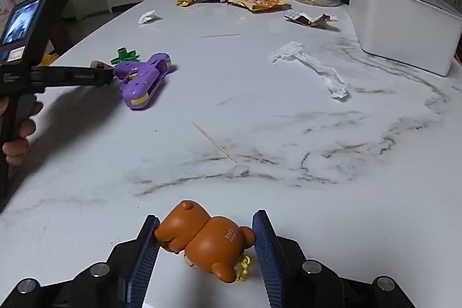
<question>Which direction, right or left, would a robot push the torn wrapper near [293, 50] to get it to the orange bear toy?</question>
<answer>left</answer>
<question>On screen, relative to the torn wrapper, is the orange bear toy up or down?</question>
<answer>down</answer>
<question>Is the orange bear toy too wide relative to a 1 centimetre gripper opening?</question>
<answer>yes</answer>
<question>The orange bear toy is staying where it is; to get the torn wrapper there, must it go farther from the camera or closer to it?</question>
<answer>closer</answer>
